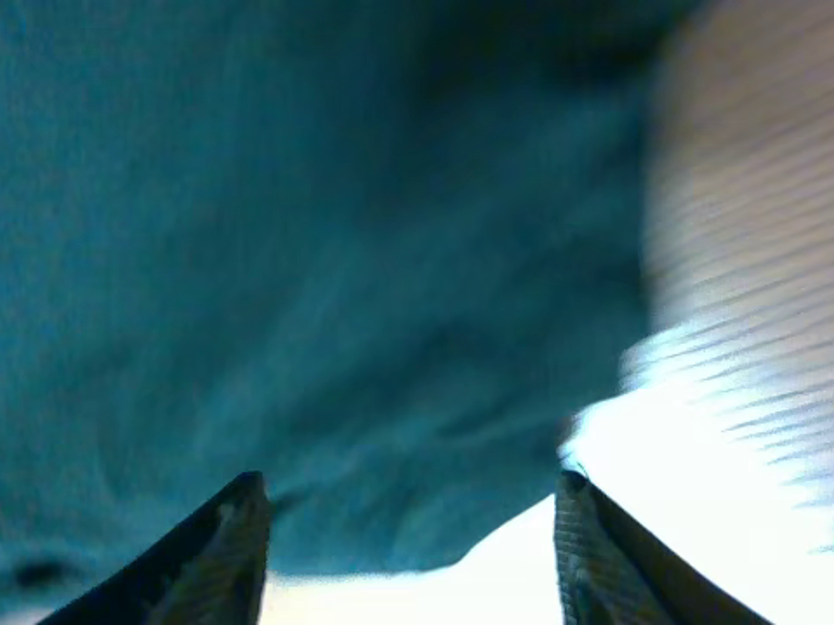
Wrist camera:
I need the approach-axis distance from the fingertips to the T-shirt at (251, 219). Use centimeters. About 9.1 cm along the axis.
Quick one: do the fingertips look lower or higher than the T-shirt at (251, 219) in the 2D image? In the 2D image, the fingertips appear lower than the T-shirt at (251, 219).
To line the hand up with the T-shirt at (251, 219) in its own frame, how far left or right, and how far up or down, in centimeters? Shift 4.8 cm left and 2.6 cm up.
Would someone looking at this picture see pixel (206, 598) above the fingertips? No.
